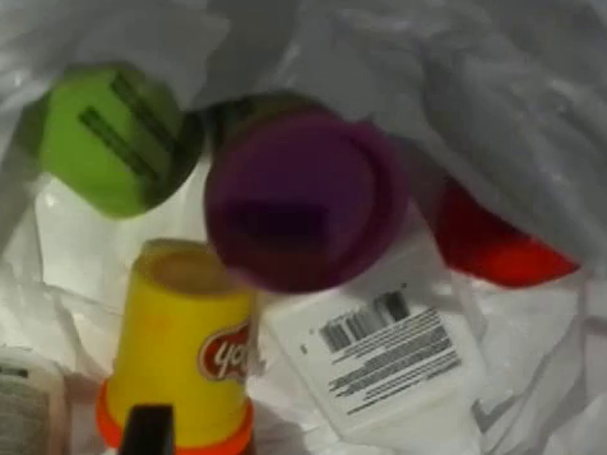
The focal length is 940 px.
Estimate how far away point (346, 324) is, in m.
0.280
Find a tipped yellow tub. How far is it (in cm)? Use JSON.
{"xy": [181, 343], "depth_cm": 26.9}
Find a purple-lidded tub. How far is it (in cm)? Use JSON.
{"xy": [306, 203], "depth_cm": 23.4}
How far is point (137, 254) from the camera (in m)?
0.290
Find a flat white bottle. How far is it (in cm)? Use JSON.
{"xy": [381, 362], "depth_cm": 29.2}
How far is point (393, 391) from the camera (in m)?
0.301
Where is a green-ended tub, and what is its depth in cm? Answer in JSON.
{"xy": [110, 140], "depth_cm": 21.8}
